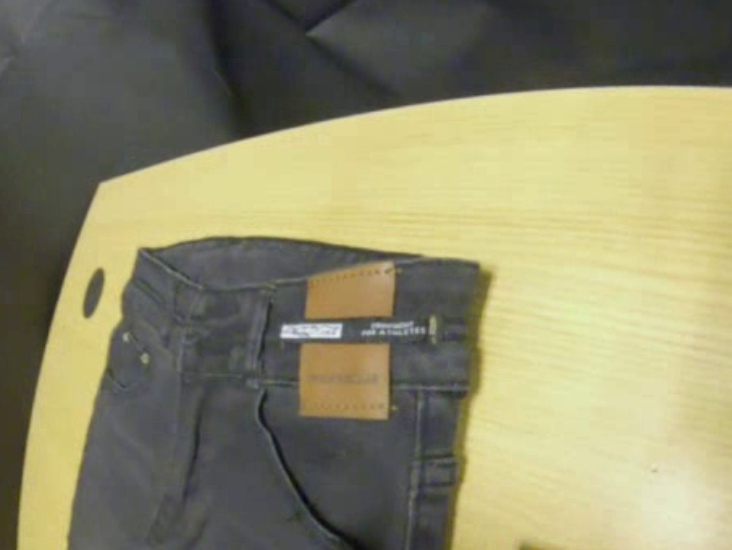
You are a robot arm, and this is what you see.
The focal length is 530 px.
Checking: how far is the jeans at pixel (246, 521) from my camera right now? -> 22.4 cm
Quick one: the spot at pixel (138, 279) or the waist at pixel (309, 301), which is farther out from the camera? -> the spot at pixel (138, 279)
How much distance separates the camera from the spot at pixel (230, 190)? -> 34.6 cm
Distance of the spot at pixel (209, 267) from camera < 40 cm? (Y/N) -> Y
